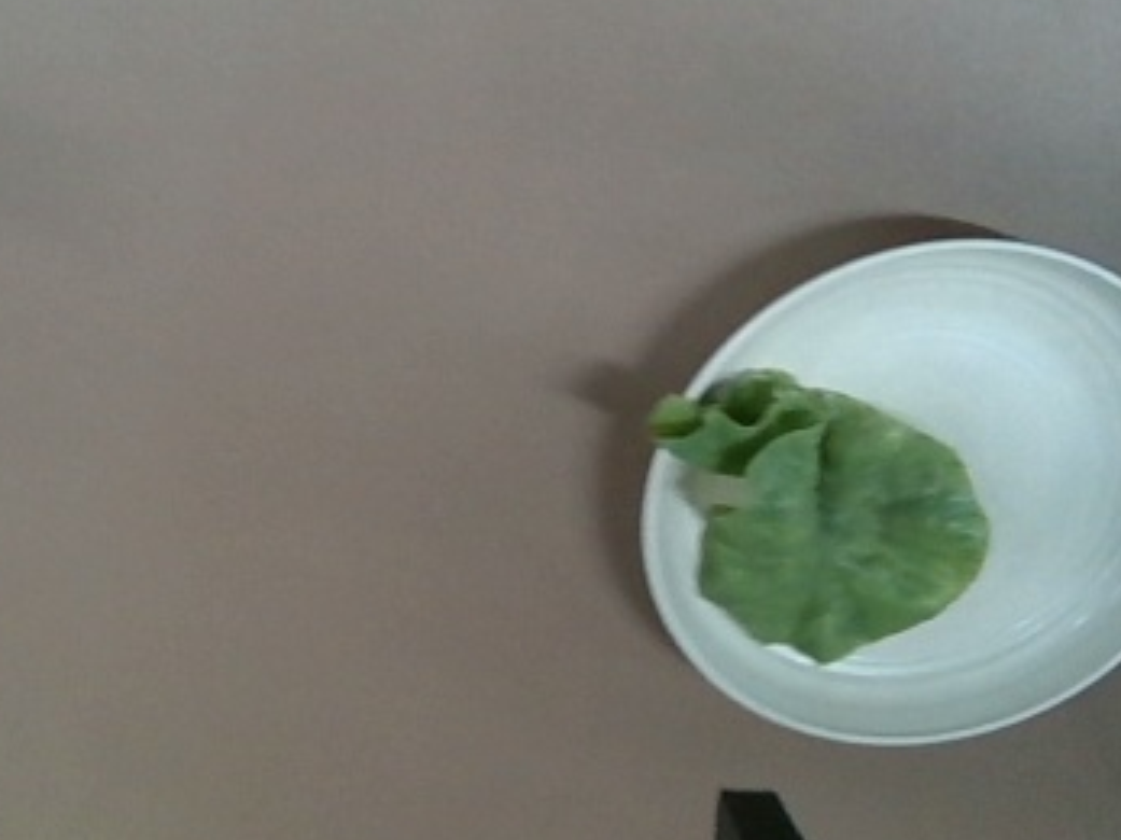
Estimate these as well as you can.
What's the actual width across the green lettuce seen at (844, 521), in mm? Around 95 mm, I'd say.
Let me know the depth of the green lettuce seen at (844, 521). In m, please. Maybe 0.451 m.
